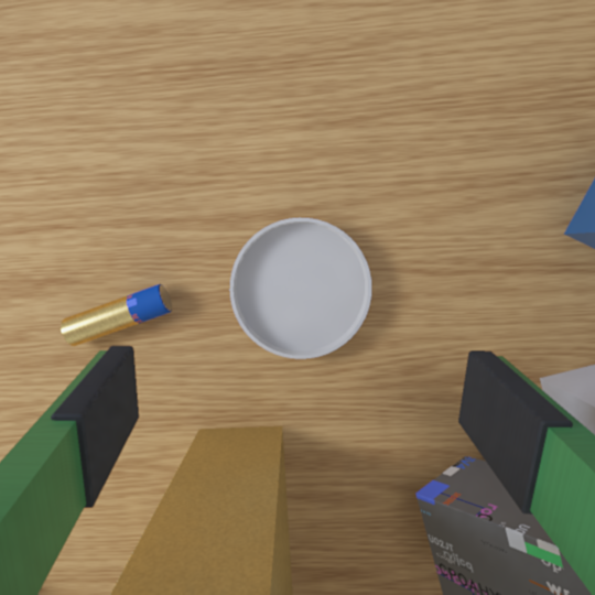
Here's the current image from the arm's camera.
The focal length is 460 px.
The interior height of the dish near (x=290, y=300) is 0.8 cm.
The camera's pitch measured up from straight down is 6°.
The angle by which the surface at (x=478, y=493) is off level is 90°.
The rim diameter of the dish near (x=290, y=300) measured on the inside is 6.1 cm.
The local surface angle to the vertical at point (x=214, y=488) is 0°.
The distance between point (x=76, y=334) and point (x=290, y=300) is 10.0 cm.
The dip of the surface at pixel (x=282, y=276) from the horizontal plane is 0°.
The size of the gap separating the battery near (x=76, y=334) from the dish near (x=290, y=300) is 3.0 cm.
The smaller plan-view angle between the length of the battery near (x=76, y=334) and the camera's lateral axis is 19°.
